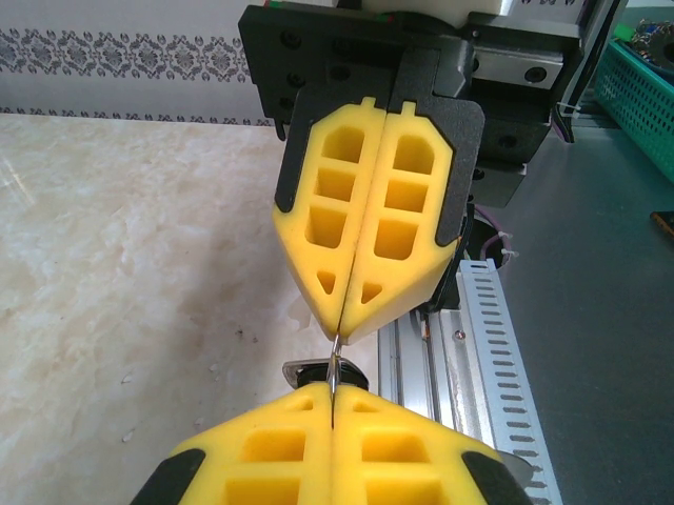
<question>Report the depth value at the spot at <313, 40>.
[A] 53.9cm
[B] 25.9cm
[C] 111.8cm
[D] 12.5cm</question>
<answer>D</answer>
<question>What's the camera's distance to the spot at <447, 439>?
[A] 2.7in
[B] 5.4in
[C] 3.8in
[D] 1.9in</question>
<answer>A</answer>
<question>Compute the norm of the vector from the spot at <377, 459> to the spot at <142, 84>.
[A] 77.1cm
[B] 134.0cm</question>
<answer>A</answer>
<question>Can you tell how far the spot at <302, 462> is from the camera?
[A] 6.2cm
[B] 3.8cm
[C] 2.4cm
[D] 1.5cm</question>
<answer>A</answer>
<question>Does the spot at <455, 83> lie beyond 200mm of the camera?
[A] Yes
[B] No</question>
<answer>B</answer>
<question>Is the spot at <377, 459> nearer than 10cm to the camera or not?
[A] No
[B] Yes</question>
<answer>B</answer>
